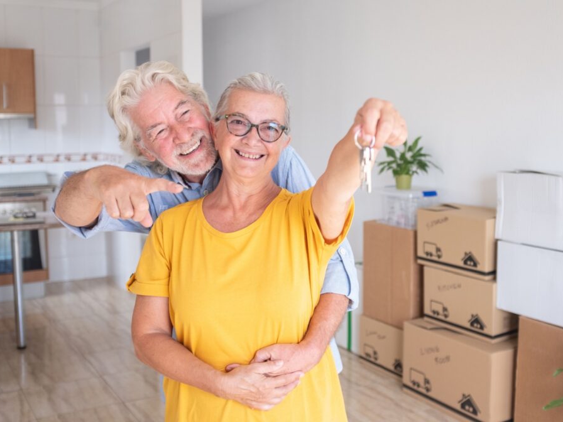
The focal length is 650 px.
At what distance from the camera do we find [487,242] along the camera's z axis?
10.7 feet

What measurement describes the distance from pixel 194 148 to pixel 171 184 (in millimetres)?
464

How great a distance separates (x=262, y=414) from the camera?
1.41 m

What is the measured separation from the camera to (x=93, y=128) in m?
6.72

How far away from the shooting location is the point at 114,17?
6.22 m

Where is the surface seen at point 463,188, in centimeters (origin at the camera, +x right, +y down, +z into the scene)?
(104, -13, 375)

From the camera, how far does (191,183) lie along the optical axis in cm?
170

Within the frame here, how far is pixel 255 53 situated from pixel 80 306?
274 cm

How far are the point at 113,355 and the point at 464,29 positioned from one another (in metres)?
3.11

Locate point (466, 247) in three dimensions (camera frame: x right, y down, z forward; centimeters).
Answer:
(95, 19, 336)

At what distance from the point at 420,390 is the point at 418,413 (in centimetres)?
17

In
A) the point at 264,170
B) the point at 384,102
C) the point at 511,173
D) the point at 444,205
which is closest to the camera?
the point at 384,102

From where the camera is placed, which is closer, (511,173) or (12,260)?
(511,173)

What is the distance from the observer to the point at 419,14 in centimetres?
394

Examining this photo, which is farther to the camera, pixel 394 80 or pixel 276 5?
pixel 276 5

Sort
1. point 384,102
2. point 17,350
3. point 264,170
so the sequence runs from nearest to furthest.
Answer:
1. point 384,102
2. point 264,170
3. point 17,350

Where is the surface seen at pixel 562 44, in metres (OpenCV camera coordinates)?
(1.35, -0.80, 3.14)

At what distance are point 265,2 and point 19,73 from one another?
93.5 inches

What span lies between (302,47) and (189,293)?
3957mm

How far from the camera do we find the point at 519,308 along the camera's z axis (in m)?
3.15

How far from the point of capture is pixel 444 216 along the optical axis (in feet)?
11.3

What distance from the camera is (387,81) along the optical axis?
4.23m
